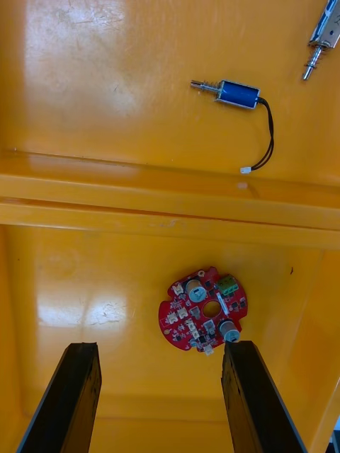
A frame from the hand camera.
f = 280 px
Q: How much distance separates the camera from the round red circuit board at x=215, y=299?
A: 27.4 centimetres
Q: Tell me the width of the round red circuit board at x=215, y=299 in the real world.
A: 9.1 centimetres
